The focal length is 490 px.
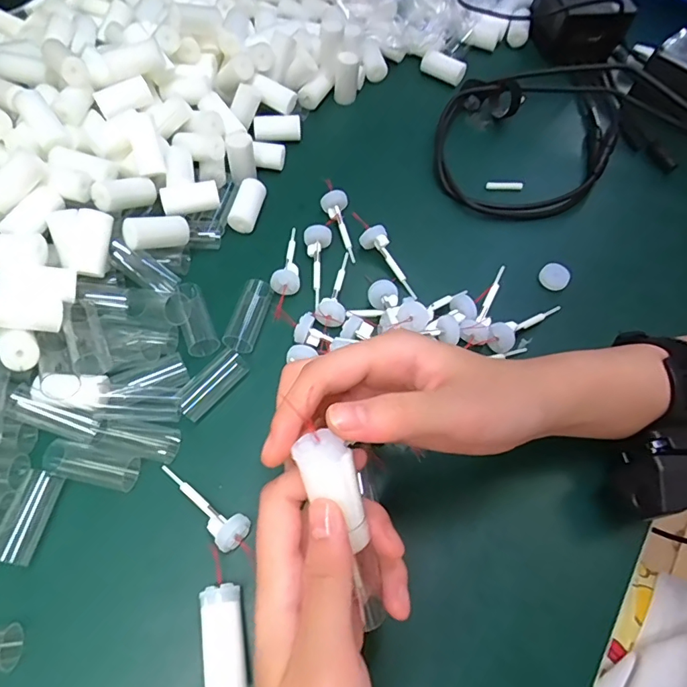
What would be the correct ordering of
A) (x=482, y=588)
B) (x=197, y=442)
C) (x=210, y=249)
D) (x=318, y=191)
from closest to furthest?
(x=482, y=588) < (x=197, y=442) < (x=210, y=249) < (x=318, y=191)

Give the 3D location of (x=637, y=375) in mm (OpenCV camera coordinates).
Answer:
(152, 17, 255)

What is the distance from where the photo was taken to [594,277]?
37.4 cm

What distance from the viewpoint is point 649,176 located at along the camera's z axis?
0.452 meters

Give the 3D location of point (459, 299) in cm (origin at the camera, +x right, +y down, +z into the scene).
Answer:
(8.1, -3.1, 34.3)

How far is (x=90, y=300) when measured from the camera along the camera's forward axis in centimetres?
31.6

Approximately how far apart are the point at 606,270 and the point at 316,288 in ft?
0.726

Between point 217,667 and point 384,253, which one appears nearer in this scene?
point 217,667

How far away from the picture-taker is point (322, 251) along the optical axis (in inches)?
14.82

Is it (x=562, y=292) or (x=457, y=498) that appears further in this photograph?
(x=562, y=292)

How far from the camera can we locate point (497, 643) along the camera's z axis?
259mm

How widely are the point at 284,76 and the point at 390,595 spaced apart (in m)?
0.420

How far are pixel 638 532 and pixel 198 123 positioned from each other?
419 millimetres

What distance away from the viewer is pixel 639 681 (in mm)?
366

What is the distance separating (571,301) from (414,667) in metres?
0.266

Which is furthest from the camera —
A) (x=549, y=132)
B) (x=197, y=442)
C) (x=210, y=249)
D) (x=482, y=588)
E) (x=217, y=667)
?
(x=549, y=132)

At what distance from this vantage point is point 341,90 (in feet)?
1.496

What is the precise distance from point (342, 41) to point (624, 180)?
0.933 ft

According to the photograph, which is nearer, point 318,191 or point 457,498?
point 457,498

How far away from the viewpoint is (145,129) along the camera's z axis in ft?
1.154

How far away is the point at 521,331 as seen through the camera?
1.149ft

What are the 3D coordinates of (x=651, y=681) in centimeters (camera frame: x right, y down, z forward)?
(22.8, 25.2, 36.2)

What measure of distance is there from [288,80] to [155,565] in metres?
0.402
